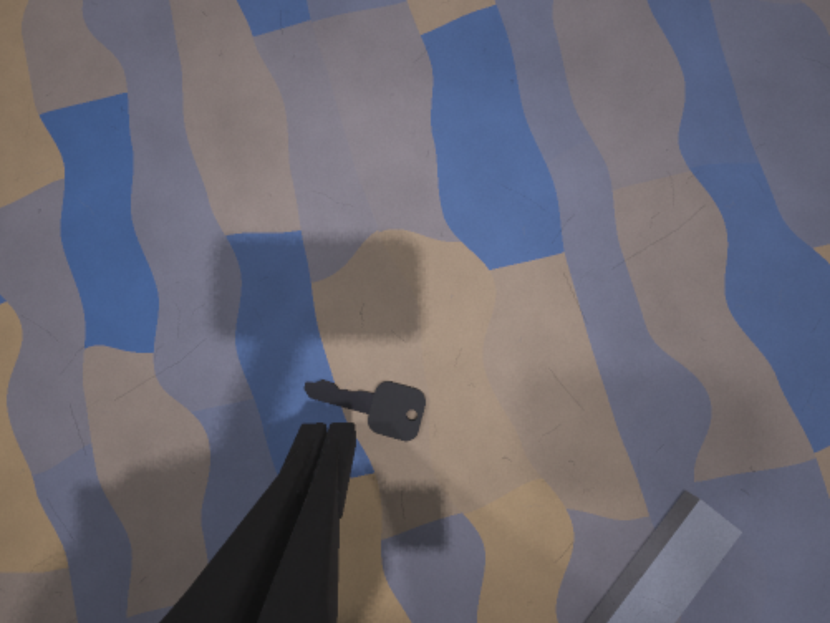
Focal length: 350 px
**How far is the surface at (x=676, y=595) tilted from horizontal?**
0°.

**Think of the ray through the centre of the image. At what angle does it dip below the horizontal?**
87°.

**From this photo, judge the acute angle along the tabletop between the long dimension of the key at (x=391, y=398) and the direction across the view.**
15°.

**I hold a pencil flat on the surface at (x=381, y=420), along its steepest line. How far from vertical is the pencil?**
90°.

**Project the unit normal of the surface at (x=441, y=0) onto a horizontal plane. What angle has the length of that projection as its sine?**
0°.

